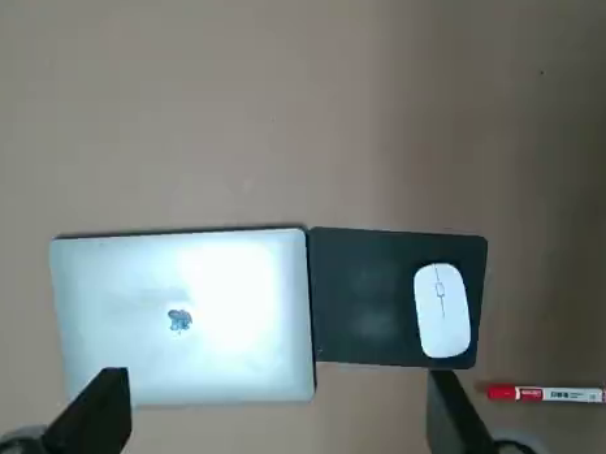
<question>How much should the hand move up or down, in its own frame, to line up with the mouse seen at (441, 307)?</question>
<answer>down: 10.8 cm</answer>
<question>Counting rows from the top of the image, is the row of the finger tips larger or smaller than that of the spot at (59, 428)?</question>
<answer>smaller</answer>
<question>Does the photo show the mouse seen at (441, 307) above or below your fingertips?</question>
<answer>above</answer>
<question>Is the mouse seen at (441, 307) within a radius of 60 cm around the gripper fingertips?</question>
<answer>yes</answer>
